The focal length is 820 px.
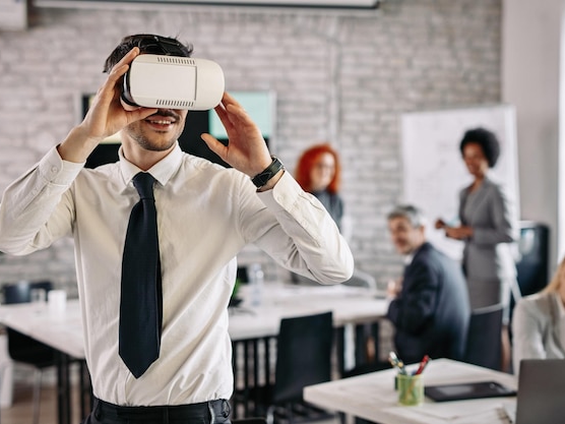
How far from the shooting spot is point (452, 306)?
383cm

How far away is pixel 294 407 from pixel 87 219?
345 centimetres

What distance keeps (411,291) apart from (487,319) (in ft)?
1.32

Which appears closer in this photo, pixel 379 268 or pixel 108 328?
pixel 108 328

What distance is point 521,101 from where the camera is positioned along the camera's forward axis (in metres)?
6.21

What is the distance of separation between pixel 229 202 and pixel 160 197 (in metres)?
0.14

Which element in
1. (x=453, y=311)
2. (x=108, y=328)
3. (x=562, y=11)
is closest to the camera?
(x=108, y=328)

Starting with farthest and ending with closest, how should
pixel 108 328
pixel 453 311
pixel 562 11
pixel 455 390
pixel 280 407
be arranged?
pixel 562 11
pixel 280 407
pixel 453 311
pixel 455 390
pixel 108 328

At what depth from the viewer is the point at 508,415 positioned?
7.53 ft

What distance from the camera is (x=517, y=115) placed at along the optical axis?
620cm

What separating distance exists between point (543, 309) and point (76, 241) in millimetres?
1864

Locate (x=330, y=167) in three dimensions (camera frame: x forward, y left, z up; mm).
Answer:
(5409, -319, 295)

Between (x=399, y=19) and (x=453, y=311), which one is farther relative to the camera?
(x=399, y=19)

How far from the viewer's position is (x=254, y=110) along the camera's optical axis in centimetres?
615

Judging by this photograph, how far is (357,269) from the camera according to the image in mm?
6392

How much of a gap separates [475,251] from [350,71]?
1961mm

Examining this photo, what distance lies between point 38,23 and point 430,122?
9.64 feet

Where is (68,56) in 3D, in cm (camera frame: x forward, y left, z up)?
(585, 152, 111)

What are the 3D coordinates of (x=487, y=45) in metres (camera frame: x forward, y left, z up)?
(6.68, -1.67, 1.36)

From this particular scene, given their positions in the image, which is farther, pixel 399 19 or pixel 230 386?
pixel 399 19

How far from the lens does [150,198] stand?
1679mm

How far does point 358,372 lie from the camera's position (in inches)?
154

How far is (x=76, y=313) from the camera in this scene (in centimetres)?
408
